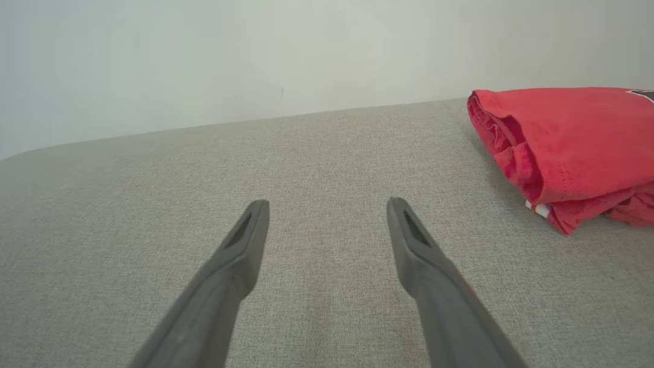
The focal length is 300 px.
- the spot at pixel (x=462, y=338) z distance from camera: 6.2 cm.
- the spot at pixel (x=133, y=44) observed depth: 59.2 cm.
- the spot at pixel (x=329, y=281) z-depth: 19.5 cm.
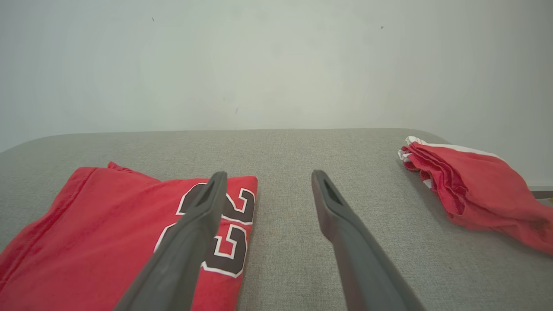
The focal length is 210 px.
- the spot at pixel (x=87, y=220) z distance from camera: 20.3 cm.
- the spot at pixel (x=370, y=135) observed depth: 42.5 cm.
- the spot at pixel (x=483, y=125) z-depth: 59.4 cm.
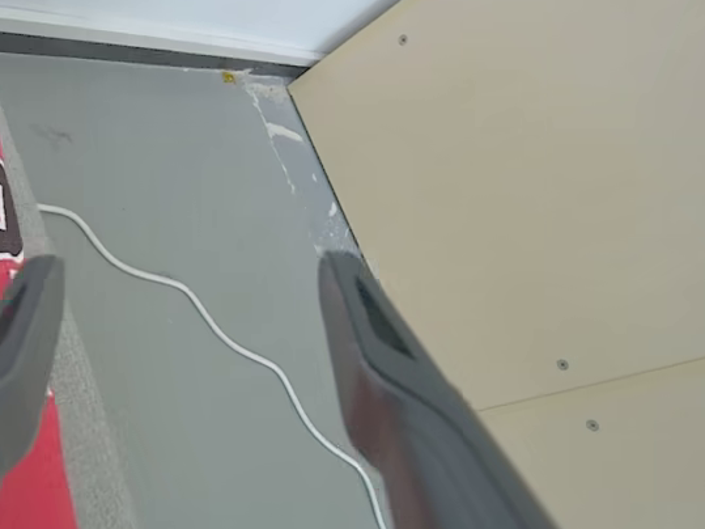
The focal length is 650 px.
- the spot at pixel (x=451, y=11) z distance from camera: 86.7 cm.
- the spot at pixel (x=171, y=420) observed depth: 68.5 cm.
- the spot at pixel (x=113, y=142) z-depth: 76.5 cm.
